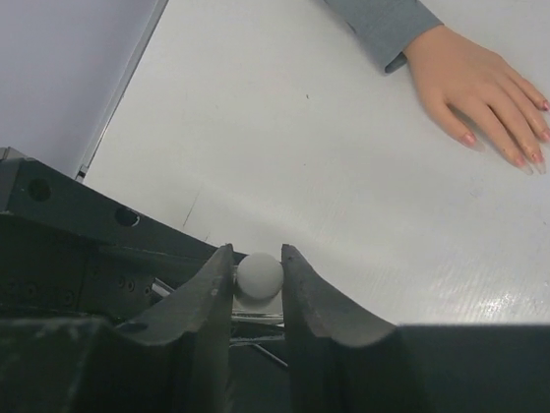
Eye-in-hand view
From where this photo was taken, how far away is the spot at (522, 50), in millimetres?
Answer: ~418 mm.
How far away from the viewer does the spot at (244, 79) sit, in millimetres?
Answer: ~527 mm.
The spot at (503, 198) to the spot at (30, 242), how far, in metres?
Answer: ~0.418 m.
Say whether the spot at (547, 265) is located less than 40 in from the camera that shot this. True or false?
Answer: True.
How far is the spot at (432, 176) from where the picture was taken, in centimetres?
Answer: ~42.5 cm.
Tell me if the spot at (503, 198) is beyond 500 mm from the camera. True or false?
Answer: False.
